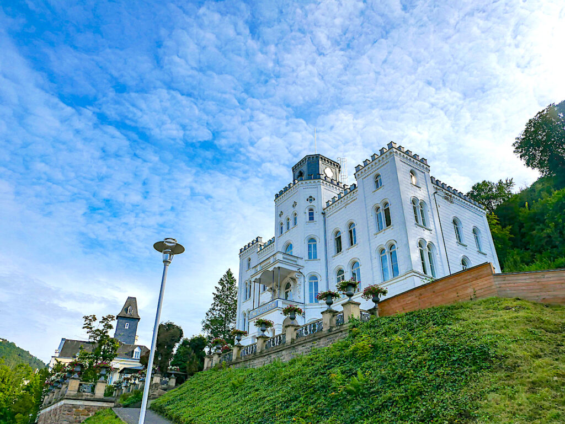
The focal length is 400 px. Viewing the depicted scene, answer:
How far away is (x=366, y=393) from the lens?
9.79m

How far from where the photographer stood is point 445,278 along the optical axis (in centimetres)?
1411

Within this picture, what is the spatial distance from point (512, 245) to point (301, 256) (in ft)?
61.1

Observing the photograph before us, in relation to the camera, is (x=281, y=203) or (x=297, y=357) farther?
(x=281, y=203)

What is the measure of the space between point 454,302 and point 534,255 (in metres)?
21.9

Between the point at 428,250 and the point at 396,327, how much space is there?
12.9 m

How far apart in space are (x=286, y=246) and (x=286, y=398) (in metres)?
22.2

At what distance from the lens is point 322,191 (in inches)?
1331

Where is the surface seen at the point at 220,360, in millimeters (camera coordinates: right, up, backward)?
(-3730, -9000, -24375)

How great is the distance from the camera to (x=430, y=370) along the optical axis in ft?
30.9

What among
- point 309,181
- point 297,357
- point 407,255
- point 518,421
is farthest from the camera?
point 309,181

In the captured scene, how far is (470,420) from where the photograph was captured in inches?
289

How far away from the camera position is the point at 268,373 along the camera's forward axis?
1563 cm

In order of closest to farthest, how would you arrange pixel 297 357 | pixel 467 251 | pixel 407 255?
pixel 297 357
pixel 407 255
pixel 467 251

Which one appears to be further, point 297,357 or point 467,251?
point 467,251

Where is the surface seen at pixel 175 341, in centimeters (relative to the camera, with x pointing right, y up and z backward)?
(-1221, -1469, -4575)

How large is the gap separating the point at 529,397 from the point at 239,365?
16.2 metres

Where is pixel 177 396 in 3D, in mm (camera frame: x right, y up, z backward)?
(-5165, -9104, -19859)

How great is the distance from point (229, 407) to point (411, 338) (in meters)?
7.14

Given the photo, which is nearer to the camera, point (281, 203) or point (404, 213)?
point (404, 213)

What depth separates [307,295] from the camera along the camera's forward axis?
1170 inches

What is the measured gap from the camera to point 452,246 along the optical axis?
26281mm

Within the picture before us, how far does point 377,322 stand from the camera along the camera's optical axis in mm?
14375
